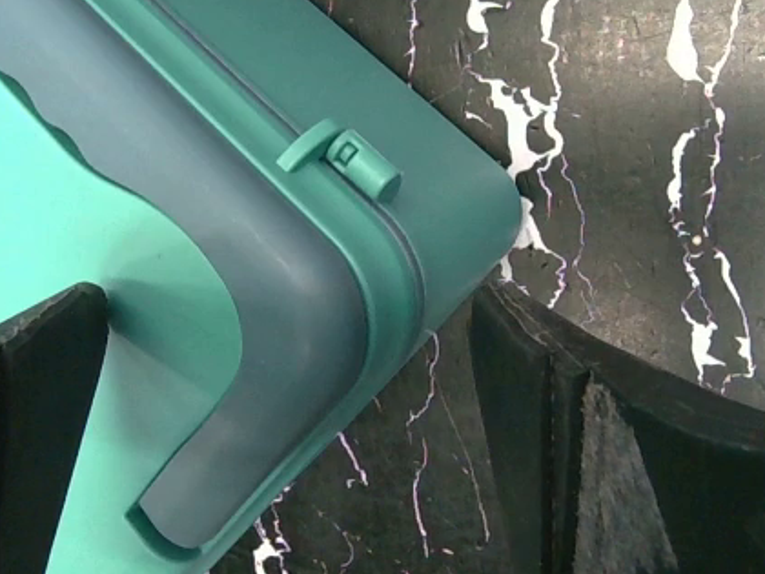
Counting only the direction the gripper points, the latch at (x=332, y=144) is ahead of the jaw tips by 2.5 centimeters.
